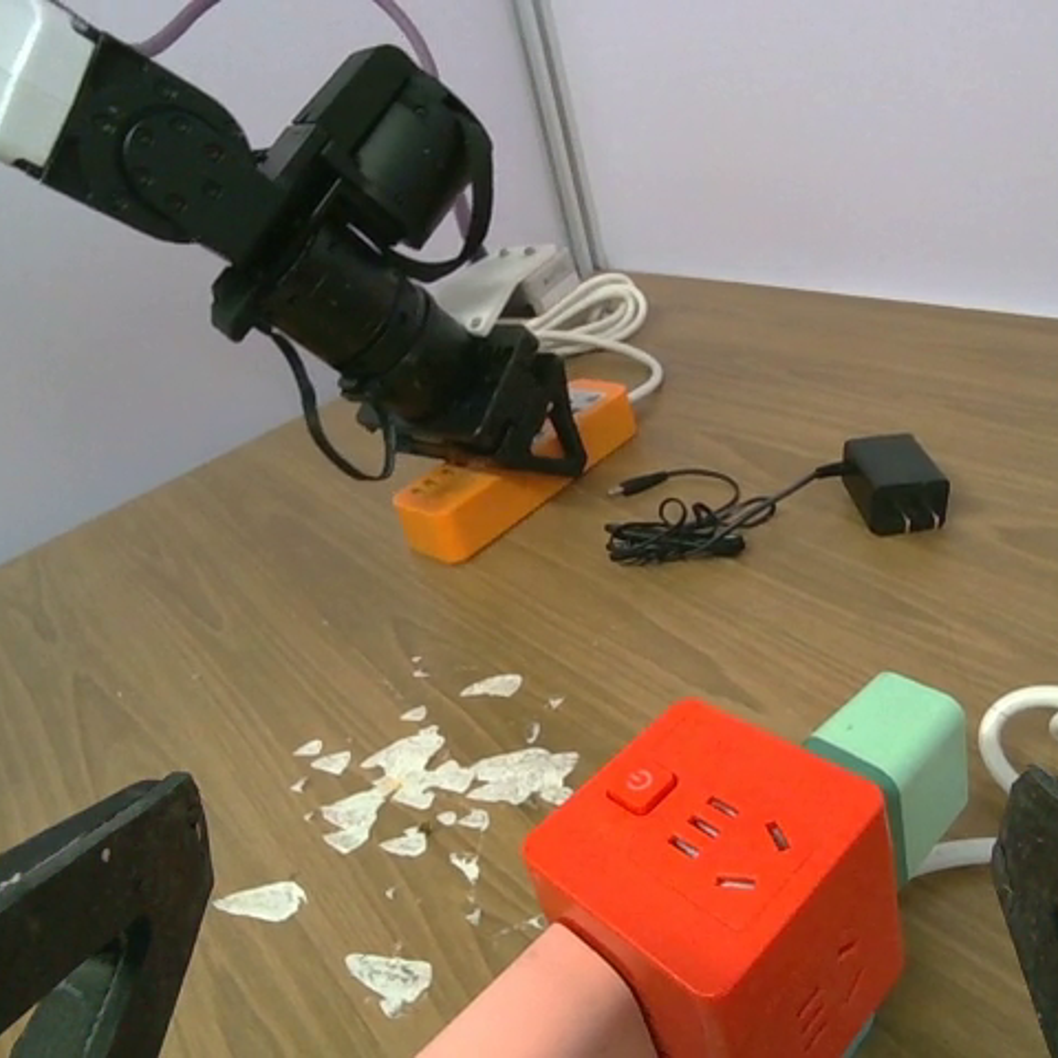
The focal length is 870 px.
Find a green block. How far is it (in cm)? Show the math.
Location: (898, 732)
Opposite edges: (860, 693), (950, 824)
Apparent size = √((950 − 860)² + (824 − 693)²) = 159 px
Actual size ≈ 4.1 cm
Depth = focal length × actual size ÷ apparent size = 870 × 4.1 ÷ 159 = 22.4 cm
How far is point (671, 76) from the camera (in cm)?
71.1
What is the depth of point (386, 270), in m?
0.39
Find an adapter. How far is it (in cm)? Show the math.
Location: (893, 479)
Opposite edges: (845, 484), (948, 484)
Apparent size = 948 − 845 = 103 px
Actual size ≈ 4.8 cm
Depth = focal length × actual size ÷ apparent size = 870 × 4.8 ÷ 103 = 40.5 cm
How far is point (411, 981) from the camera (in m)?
0.27
